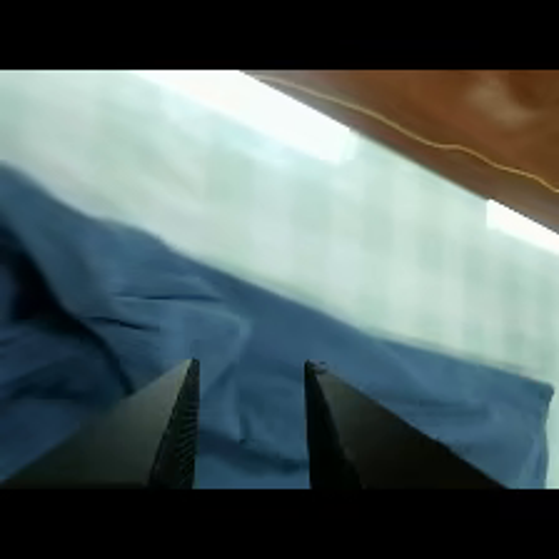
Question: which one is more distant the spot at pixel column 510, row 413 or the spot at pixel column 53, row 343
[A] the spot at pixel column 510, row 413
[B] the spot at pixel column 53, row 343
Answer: [A] the spot at pixel column 510, row 413

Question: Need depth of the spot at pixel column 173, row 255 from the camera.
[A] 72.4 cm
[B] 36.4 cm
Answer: [B] 36.4 cm

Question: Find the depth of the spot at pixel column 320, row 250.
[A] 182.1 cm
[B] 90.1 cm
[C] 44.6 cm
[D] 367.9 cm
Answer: [C] 44.6 cm

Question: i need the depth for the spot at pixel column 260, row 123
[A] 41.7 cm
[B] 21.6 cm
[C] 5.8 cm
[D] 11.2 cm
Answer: [A] 41.7 cm

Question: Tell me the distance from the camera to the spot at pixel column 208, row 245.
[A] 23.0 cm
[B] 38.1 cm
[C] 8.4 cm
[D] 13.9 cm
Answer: [B] 38.1 cm

